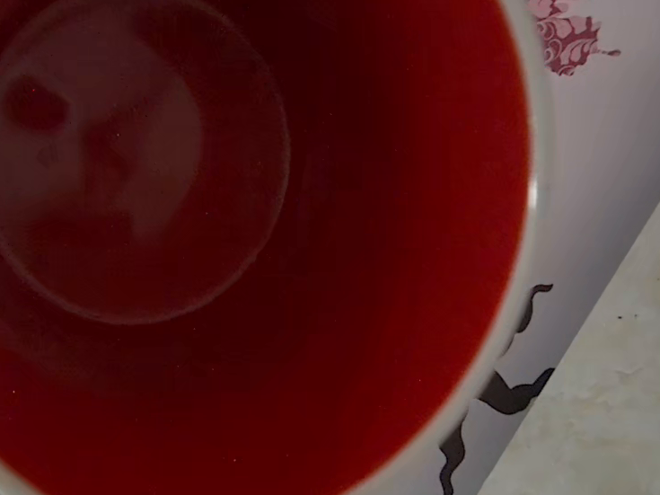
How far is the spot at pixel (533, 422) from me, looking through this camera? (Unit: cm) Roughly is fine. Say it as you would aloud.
Sixty-five centimetres.
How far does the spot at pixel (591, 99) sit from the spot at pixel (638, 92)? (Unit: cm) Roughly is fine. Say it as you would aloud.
Four centimetres.
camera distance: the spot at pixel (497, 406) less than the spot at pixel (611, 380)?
No.
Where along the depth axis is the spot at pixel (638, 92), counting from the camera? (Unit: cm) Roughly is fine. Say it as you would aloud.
Seventy-three centimetres.
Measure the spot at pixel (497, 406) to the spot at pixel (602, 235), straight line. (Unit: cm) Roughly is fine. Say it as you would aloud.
Twenty centimetres.
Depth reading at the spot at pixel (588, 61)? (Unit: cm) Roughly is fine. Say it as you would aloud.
Seventy-three centimetres.
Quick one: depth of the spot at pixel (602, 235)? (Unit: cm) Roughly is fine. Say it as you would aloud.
Seventy-four centimetres.
